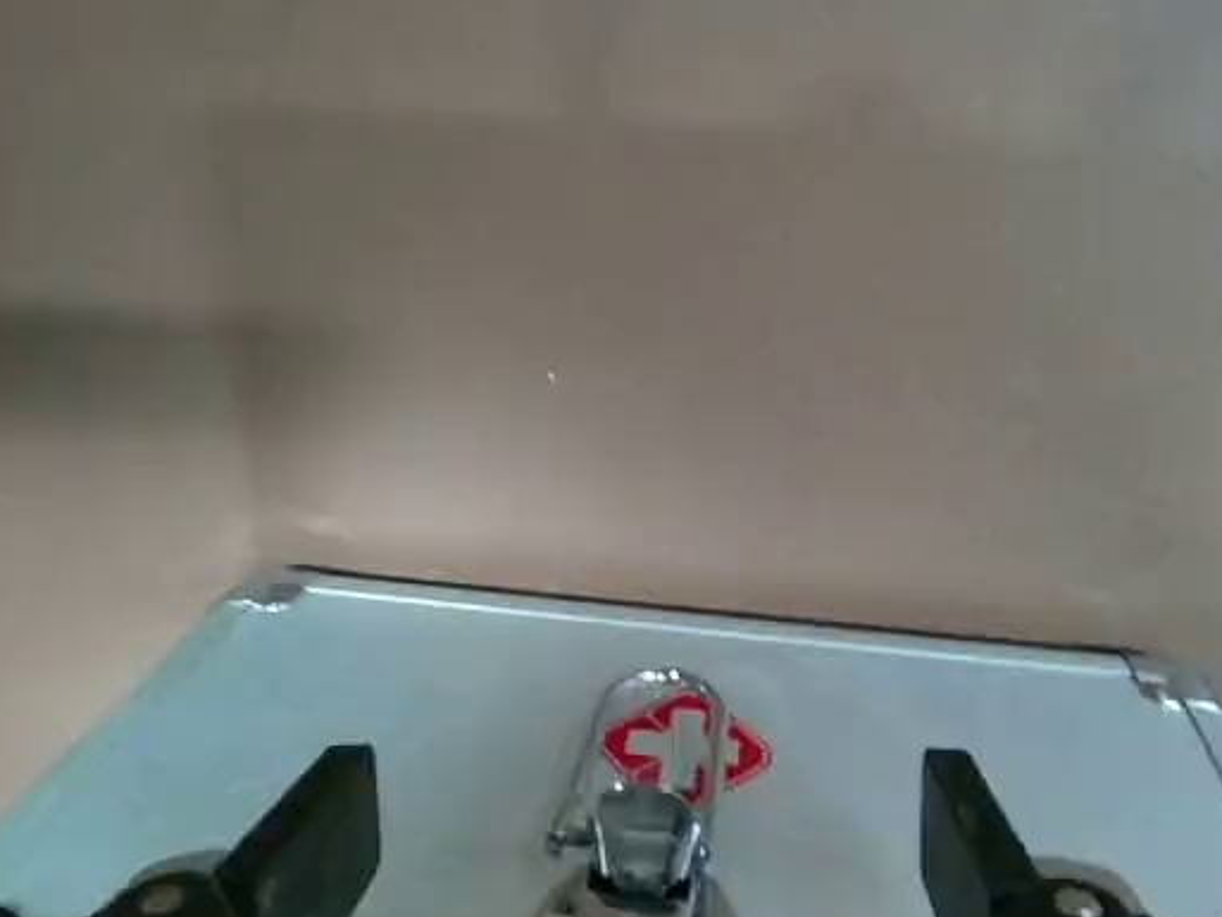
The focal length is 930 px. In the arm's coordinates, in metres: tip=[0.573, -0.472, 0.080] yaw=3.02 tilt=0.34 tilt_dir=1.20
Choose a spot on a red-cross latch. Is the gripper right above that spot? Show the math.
Red-cross latch: at (656, 760)
Where the gripper would land: (655, 762)
Gap right in the image ≈ -0.004 m
Gap up in the image ≈ -0.021 m
Image right, in the arm's axes = (cos(yaw), sin(yaw)) = (cos(3.02), sin(3.02)) = (-0.993, 0.121)
Image up, in the arm's axes = (-sin(yaw), cos(yaw)) = (-0.121, -0.993)
Move = gap right × image right + gap up × image up = -0.004 × (-0.993, 0.121) + (-0.021) × (-0.121, -0.993) = (0.007, 0.020) m
Goal = tip + move = (0.573, -0.472) + (0.007, 0.020) = (0.580, -0.452) m
Length of the move = √(0.007² + 0.020²) = 0.021 m
Lined up (within 0.02 m)? 0.021 ≥ 0.02, so no
